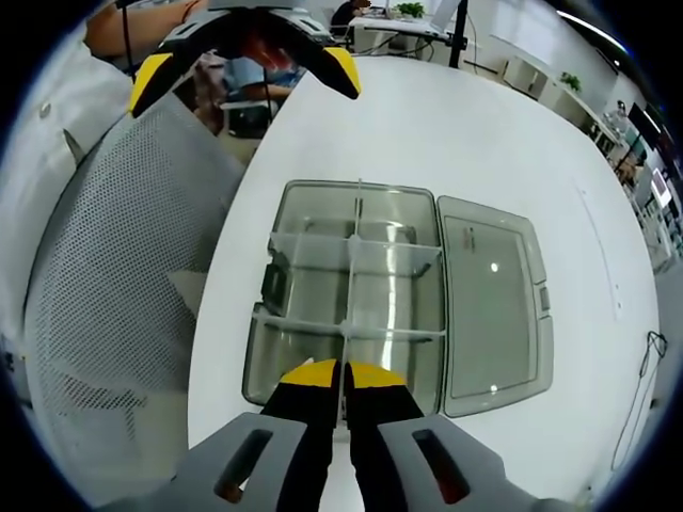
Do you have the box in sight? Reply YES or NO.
YES.

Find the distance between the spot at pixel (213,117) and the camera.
About 0.746m.

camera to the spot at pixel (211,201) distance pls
About 0.212m.

